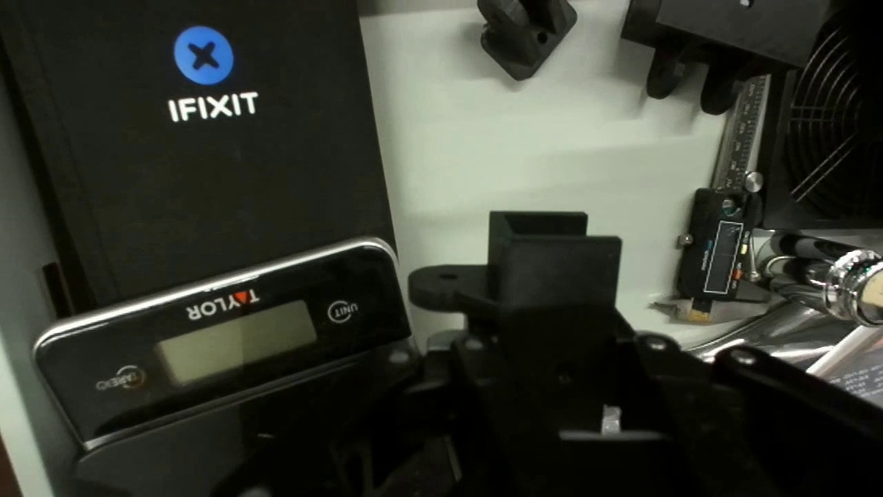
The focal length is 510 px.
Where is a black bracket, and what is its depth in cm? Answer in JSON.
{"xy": [528, 25], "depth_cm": 21.6}
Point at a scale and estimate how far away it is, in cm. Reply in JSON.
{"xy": [161, 359], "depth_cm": 20.9}
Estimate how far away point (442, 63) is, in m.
0.241
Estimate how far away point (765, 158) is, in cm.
27.3
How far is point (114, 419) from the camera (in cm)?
21.1
